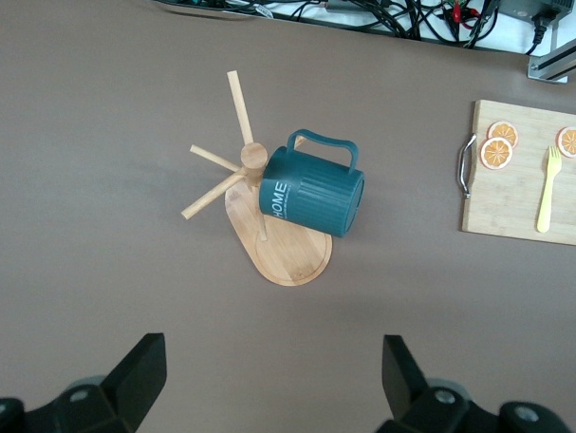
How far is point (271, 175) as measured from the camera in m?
0.382

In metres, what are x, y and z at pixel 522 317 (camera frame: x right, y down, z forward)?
(0.435, 0.187, 0.665)

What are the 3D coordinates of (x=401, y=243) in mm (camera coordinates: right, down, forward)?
(201, 48, 645)

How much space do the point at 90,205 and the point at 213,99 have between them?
0.263 m

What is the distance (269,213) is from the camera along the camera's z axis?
398 millimetres

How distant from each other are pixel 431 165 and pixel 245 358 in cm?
46.6

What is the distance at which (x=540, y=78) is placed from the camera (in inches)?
26.15

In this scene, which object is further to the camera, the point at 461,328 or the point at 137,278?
the point at 461,328

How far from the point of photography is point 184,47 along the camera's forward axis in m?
0.614

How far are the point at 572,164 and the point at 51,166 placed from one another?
905 millimetres

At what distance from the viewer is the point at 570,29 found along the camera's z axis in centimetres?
68.7

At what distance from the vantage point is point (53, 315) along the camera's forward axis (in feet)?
1.938

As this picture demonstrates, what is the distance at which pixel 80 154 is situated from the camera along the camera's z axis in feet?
1.957

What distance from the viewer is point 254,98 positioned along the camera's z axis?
0.624 meters

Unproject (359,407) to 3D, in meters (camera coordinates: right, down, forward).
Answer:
(0.125, 0.334, 0.635)

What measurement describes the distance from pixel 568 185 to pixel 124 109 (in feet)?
2.603

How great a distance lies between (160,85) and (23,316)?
428mm

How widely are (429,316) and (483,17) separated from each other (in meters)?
0.548

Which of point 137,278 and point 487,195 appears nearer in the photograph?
point 137,278

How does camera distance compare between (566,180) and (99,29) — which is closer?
(99,29)

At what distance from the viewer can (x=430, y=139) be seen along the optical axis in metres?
0.651
